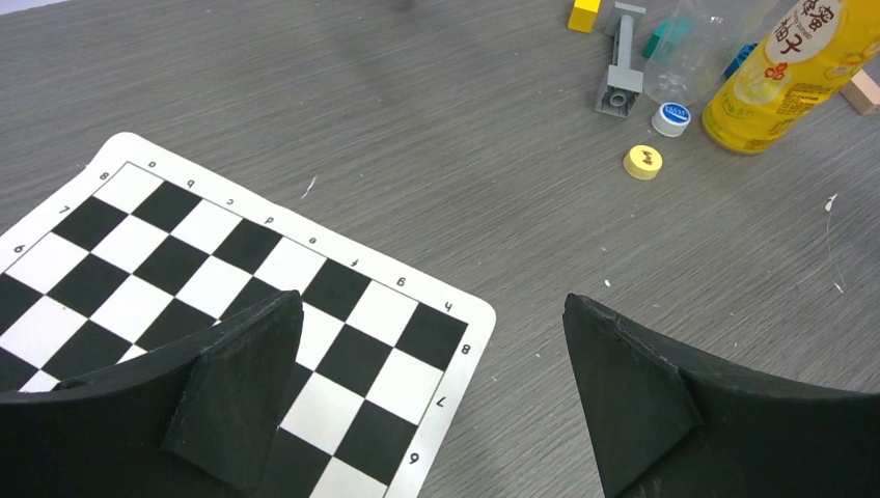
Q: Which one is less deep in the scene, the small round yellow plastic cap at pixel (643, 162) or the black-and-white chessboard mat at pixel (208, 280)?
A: The black-and-white chessboard mat.
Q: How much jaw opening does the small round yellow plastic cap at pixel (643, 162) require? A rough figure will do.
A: 29 mm.
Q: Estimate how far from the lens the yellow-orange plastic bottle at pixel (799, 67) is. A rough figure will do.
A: 333 mm.
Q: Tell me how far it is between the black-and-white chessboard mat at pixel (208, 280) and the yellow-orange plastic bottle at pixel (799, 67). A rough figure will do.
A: 458 mm.
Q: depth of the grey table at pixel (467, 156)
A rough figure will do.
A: 382 mm.
